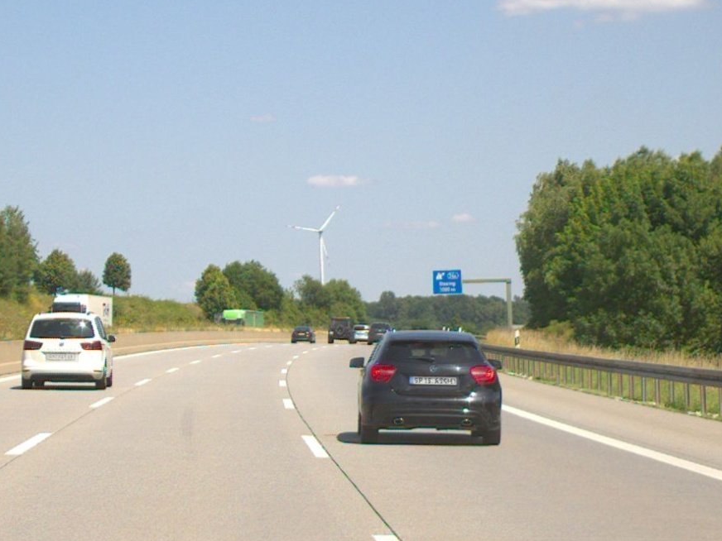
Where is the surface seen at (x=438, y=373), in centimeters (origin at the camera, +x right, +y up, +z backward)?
(91, -121, -3367)

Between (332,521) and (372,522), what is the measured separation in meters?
0.33

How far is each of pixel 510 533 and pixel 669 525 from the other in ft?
5.09

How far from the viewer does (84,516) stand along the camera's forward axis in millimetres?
21159

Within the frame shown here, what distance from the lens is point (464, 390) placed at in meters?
33.9

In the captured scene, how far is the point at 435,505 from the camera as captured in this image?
75.1ft

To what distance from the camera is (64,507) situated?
22.2 metres

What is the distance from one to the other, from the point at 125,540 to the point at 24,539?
26.8 inches

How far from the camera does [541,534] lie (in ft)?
65.2

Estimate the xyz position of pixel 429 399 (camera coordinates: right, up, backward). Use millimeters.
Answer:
(812, -1523, -33835)

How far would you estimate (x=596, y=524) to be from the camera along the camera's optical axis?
20.9m

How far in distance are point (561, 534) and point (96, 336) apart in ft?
131

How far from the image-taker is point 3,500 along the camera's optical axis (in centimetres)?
2309

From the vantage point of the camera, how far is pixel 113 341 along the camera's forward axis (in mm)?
59369

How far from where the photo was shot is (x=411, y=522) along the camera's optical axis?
21.1m

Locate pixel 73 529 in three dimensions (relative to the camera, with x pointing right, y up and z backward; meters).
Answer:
(-2.03, -1.82, -19.90)
